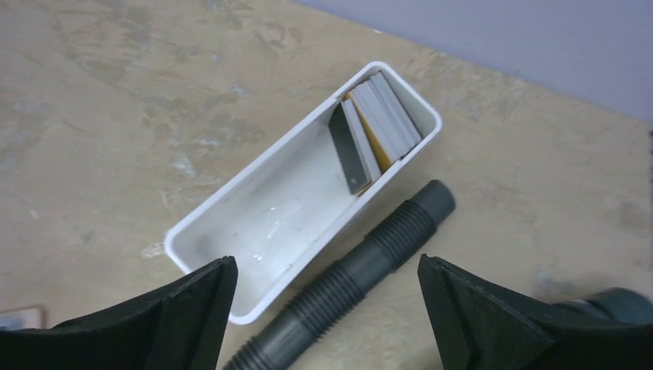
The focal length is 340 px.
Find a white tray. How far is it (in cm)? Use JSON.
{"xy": [272, 216], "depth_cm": 34.1}
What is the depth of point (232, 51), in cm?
38.5
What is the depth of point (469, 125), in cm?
41.7
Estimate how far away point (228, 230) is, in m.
0.33
